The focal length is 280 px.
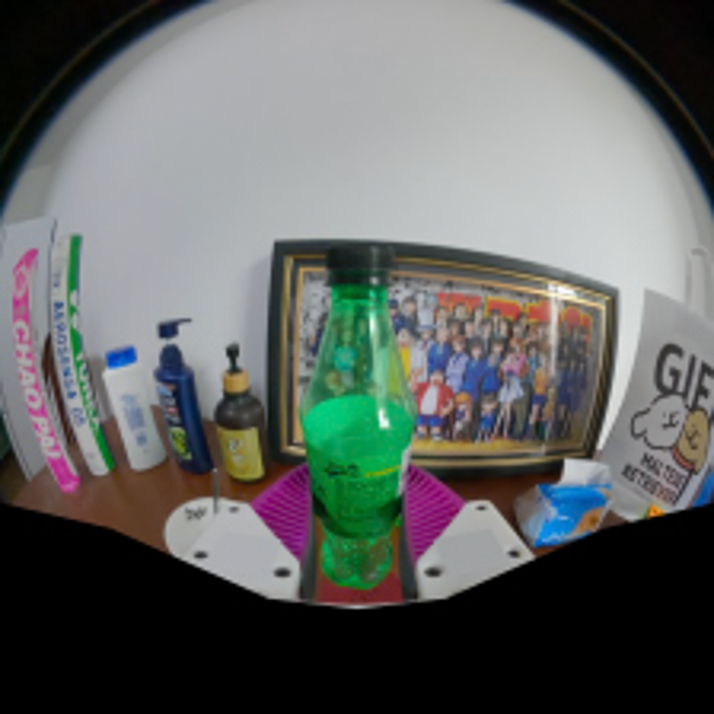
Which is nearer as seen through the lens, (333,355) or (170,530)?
(333,355)

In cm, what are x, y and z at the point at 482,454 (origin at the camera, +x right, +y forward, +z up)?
(20.5, 40.3, -16.0)

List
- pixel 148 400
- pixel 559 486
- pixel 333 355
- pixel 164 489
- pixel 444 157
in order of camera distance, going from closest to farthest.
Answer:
pixel 333 355, pixel 559 486, pixel 164 489, pixel 148 400, pixel 444 157

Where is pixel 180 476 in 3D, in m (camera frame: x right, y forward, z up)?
(-0.289, 0.353, -0.196)

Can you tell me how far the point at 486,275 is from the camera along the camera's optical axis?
36.8cm

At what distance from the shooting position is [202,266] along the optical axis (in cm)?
45.2

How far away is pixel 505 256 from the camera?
345 mm

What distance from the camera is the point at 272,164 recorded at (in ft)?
1.303

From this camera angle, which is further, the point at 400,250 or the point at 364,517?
the point at 400,250

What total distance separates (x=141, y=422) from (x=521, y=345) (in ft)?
2.006

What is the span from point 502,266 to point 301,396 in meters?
0.360

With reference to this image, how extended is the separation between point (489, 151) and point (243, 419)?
1.980 feet

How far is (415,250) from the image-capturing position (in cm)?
35.9

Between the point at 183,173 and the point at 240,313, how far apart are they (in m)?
0.359

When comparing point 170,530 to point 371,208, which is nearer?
point 170,530

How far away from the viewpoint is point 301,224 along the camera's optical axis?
0.425m

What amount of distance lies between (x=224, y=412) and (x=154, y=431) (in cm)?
17.0

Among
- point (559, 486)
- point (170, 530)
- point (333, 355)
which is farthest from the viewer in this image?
point (559, 486)

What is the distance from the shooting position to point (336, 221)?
0.420 m

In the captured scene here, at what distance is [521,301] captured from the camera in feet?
1.237

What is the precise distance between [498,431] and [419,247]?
30.9cm

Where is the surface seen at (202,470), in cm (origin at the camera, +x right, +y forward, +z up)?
(-25.0, 37.0, -18.3)

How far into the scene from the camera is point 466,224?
0.403 meters
